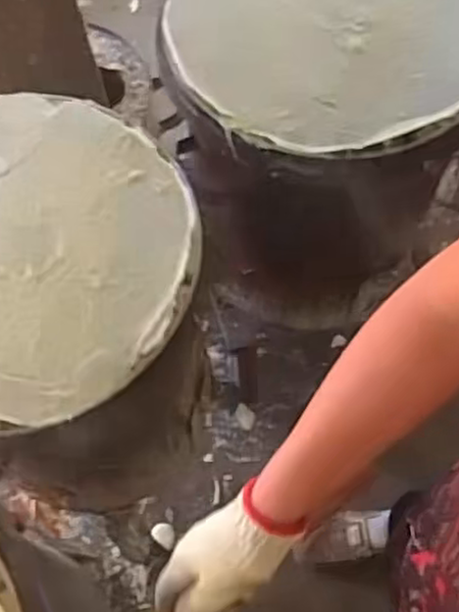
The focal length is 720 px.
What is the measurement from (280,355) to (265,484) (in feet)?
3.41

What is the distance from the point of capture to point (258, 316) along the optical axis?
4.114 ft

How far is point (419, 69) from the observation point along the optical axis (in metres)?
0.83

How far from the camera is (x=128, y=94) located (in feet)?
4.32

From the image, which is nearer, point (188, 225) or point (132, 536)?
point (188, 225)

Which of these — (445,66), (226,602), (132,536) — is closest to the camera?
(226,602)

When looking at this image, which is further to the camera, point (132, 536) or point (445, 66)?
point (132, 536)

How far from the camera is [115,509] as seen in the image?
1.12 meters

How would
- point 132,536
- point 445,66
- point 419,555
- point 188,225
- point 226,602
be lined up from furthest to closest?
point 132,536 → point 445,66 → point 188,225 → point 419,555 → point 226,602

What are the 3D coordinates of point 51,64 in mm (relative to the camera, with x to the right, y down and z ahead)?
(-265, -358, 1091)

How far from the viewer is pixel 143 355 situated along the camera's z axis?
682 mm

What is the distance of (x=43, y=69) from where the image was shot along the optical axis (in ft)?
3.56

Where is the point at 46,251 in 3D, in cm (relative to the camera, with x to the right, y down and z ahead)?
(-18.4, -5.4, 72.8)

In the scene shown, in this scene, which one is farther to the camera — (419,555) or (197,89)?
(197,89)

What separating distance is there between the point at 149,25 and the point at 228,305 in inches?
45.10

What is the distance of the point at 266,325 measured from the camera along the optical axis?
1.26 m

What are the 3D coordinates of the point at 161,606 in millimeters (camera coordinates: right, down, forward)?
(-55, 241, 562)

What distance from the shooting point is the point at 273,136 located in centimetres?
79.2

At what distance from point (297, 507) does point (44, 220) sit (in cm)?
40.6

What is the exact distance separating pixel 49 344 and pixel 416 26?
1.837ft

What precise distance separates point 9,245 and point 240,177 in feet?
0.99

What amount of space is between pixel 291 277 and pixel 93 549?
0.68 meters

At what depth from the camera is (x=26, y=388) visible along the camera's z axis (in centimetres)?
66.2
